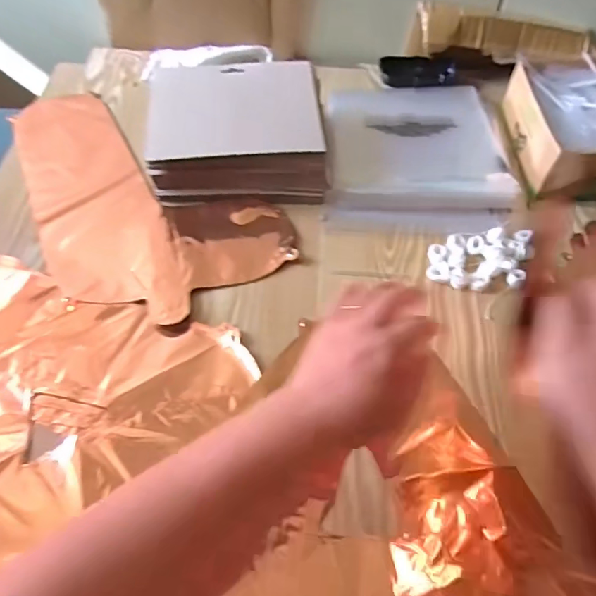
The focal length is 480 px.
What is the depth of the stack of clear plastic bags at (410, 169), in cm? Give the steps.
Edge pixels: (326, 178), (515, 179)
Actual size ≈ 23.9 cm
Apparent size = √((515 − 326)² + (179 − 178)²) = 189 px
Depth = focal length × actual size / apparent size = 480 × 23.9 / 189 = 60.7 cm
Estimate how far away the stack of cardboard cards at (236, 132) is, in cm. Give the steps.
Edge pixels: (145, 132), (324, 132)
Actual size ≈ 21.7 cm
Apparent size = 324 − 145 = 179 px
Depth = focal length × actual size / apparent size = 480 × 21.7 / 179 = 58.2 cm
